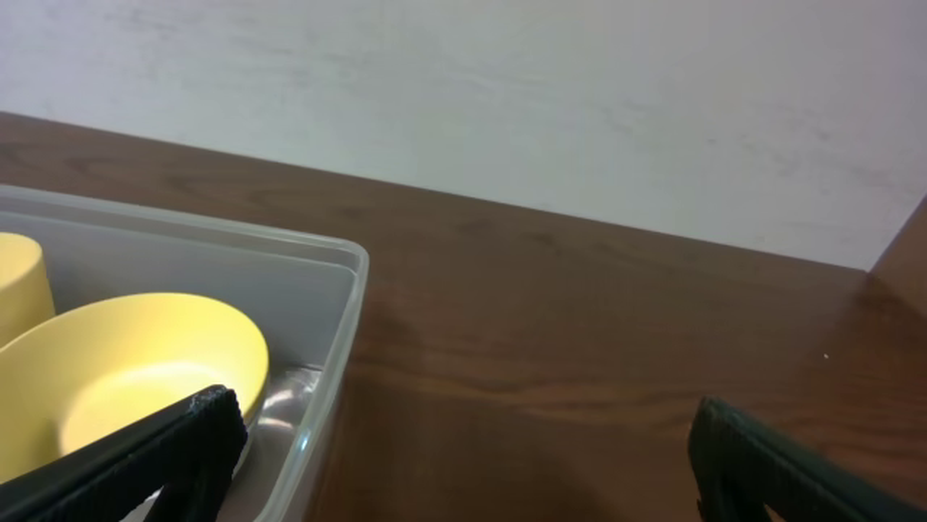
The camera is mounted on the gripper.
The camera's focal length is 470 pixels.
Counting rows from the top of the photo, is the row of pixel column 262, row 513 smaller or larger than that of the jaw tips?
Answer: larger
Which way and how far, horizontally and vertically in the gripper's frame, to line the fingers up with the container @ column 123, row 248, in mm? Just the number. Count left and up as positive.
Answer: 198, -37
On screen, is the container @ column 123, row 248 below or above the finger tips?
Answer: above
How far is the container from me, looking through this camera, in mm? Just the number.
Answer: 273
